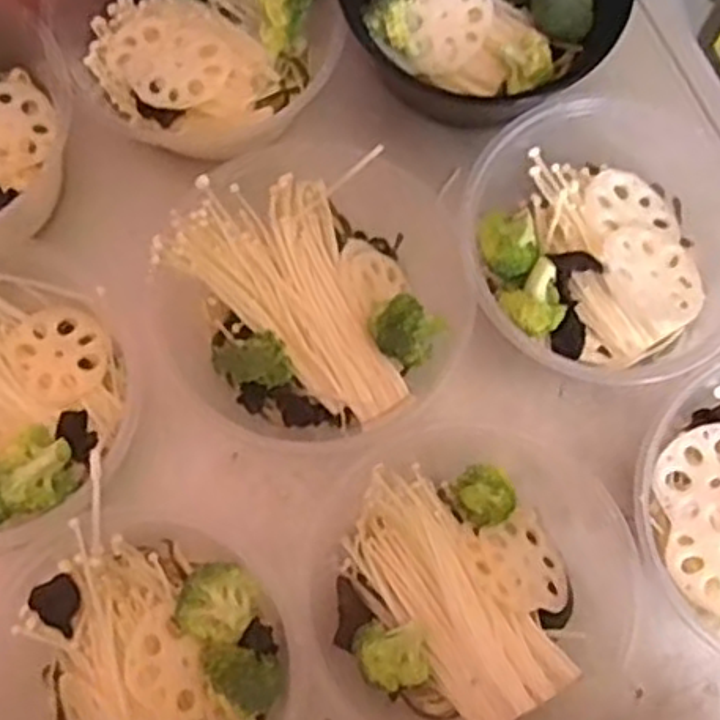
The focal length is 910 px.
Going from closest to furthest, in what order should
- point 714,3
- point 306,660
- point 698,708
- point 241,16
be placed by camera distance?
point 306,660 < point 698,708 < point 241,16 < point 714,3

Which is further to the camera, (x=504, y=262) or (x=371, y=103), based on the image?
(x=371, y=103)

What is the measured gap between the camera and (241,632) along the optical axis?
44.8 centimetres

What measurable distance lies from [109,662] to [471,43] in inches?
15.75

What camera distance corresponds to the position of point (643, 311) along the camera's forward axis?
0.504 meters

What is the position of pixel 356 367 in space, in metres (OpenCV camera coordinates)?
(-0.001, 0.005, 0.497)

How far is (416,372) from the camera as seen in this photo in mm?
503

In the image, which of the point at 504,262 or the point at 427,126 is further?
the point at 427,126

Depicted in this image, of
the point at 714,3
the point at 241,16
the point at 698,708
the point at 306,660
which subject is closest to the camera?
the point at 306,660

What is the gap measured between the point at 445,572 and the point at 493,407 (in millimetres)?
116

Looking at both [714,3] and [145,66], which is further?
[714,3]

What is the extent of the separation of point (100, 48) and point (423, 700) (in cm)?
41.2

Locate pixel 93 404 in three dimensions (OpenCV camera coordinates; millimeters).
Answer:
(-143, 24, 494)

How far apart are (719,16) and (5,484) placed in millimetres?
1534

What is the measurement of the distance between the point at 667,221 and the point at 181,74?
0.292 m

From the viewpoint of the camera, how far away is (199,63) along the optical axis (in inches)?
21.26

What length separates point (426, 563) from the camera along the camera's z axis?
0.465 metres

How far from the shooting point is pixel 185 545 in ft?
1.599

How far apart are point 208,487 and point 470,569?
159 mm

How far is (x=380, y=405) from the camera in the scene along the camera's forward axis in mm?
495

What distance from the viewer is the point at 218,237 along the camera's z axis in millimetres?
497

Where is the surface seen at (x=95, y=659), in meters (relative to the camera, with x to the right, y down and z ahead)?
(-0.130, 0.148, 0.447)

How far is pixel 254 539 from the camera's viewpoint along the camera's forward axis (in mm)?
520
